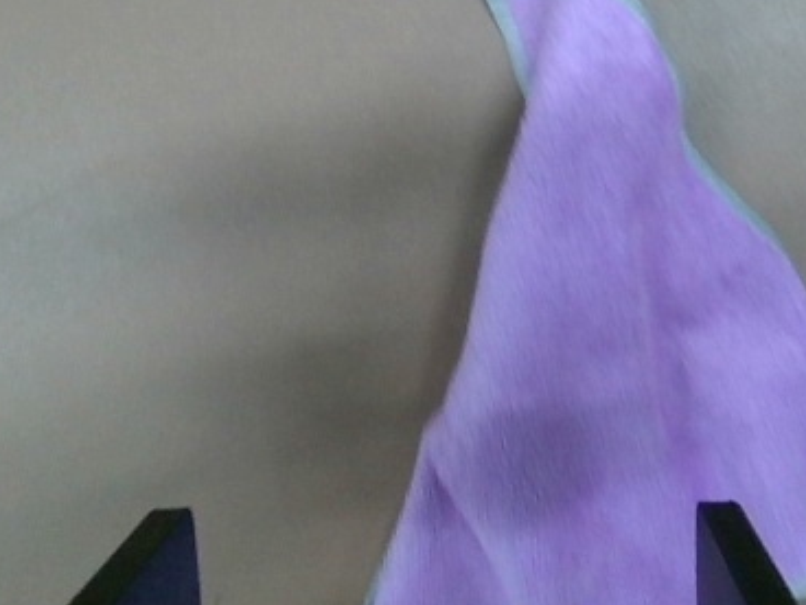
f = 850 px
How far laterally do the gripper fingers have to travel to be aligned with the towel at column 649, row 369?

Right by 5.5 cm

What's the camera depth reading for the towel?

26.0 cm

